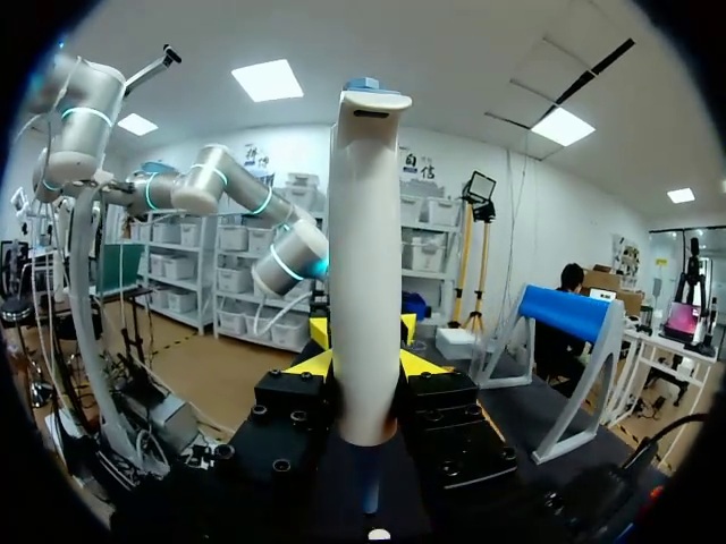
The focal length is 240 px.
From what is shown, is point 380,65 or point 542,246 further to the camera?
point 542,246

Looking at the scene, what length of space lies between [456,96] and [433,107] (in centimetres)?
30.9

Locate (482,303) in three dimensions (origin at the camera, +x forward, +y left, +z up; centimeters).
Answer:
(252.6, -132.8, -43.8)

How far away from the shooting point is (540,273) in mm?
2495

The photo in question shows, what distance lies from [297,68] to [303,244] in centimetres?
206.8

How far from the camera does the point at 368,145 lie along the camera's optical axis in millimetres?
72

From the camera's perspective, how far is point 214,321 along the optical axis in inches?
84.41

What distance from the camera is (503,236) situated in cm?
249.4

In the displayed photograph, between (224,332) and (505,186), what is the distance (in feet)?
11.936

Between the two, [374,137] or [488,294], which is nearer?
[374,137]

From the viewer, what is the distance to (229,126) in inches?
97.87

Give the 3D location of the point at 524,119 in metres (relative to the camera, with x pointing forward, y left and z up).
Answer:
(1.735, -1.621, 1.508)

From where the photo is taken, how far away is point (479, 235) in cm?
249.1

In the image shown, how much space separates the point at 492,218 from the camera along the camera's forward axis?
6.537 ft

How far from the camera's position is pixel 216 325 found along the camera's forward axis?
84.45 inches

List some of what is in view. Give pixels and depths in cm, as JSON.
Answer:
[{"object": "white pipette", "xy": [365, 285], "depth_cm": 7.8}]

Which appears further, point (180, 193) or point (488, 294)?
point (488, 294)

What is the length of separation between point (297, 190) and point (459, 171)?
181.8cm
